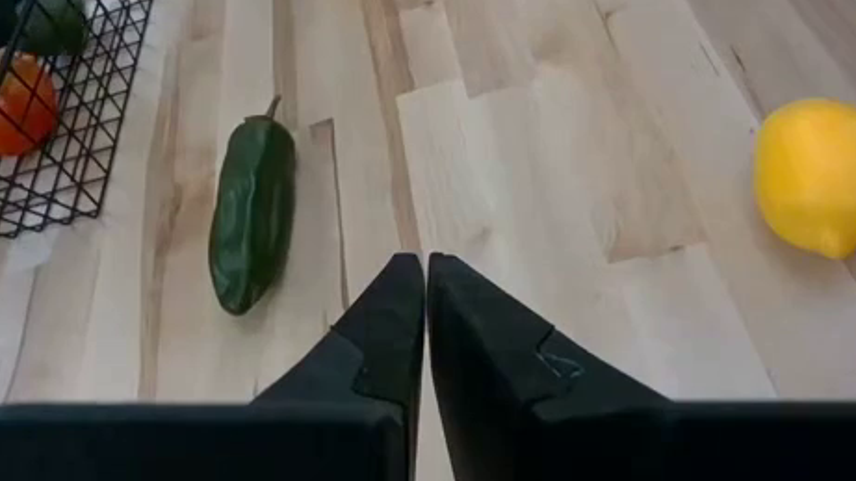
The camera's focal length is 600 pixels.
Cutting a taut straight cable from the camera to each object, which object, the dark green pepper at pixel x=255, y=201 or the yellow lemon, gets the shorter cable?
Answer:
the yellow lemon
At a constant speed, which of the yellow lemon or the dark green pepper at pixel x=255, y=201 would the camera reach later if heading straight for it?
Answer:
the dark green pepper
For someone standing behind the camera and looking the same way, is the yellow lemon to their left or right?
Answer:
right
Horizontally in the camera view, the space between the yellow lemon and the dark green pepper at pixel x=255, y=201 lies on which side of the yellow lemon, right or left?
Answer:
left
